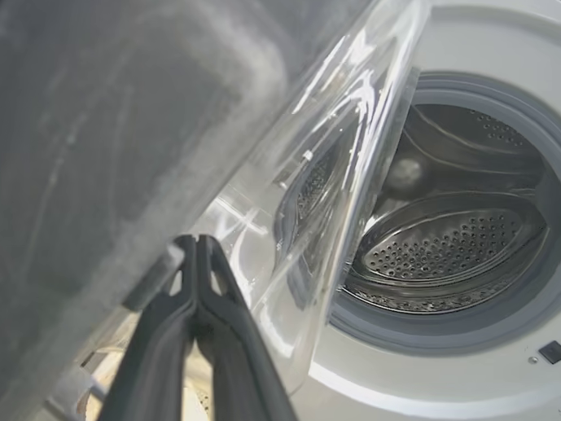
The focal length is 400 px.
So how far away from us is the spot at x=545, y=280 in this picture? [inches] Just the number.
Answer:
18.4
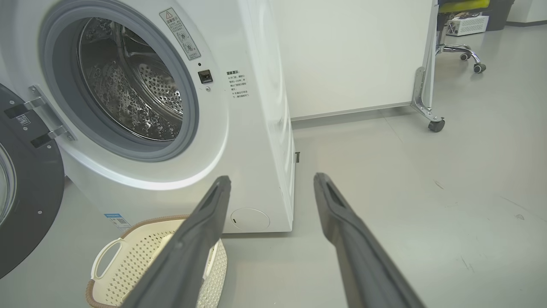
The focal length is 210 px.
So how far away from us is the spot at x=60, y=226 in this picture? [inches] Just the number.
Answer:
32.8
